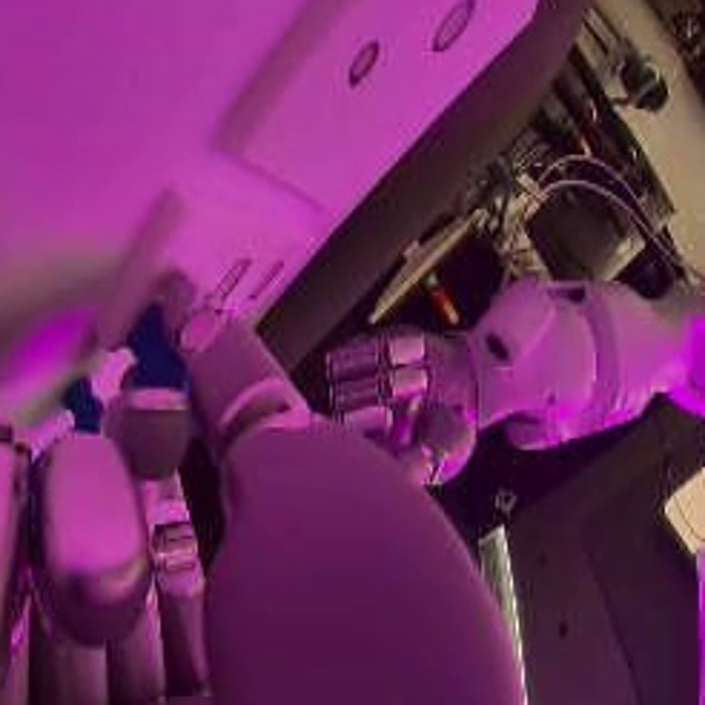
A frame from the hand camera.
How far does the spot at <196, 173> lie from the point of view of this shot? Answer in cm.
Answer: about 10.1 centimeters
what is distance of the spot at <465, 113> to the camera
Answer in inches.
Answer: about 10.8 inches
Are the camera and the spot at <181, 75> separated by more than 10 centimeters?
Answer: nope
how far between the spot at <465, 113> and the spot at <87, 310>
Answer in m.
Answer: about 0.273 meters
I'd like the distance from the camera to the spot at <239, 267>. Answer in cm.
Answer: about 16.0 centimeters
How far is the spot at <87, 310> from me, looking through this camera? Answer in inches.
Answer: about 3.9 inches
